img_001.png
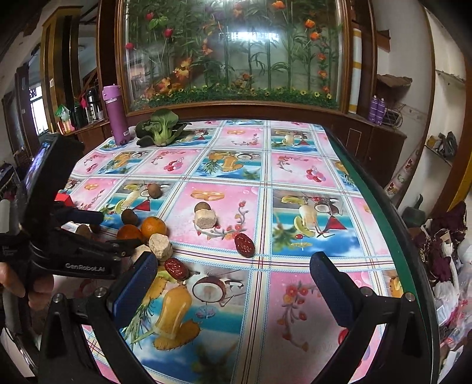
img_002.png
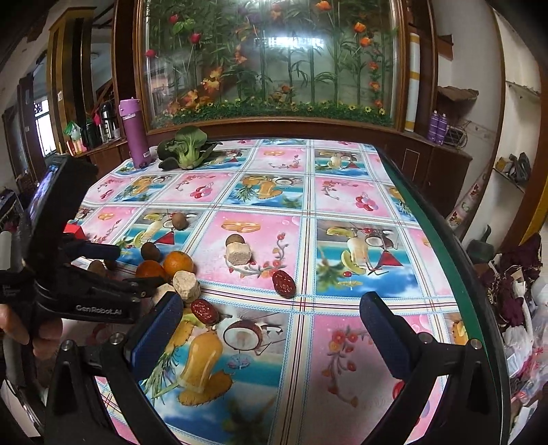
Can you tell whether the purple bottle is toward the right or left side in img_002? left
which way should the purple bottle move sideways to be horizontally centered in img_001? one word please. right
